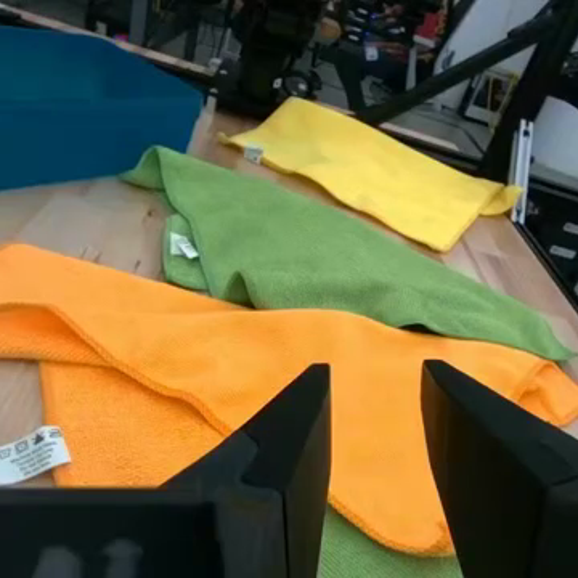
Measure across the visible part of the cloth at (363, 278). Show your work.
Real span ≈ 34.5 cm
Endpoints: (172, 216), (558, 341)
Span in pixels = √((558 − 172)² + (341 − 216)²) = 406 px
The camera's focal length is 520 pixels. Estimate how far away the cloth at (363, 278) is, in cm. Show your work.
Depth = focal length × real span / span in pixels = 520 × 34.5 / 406 = 44.2 cm
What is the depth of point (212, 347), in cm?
30.0
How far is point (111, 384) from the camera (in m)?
0.273
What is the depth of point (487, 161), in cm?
79.0
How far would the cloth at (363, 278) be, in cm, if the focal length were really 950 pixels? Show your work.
Depth = focal length × real span / span in pixels = 950 × 34.5 / 406 = 80.7 cm
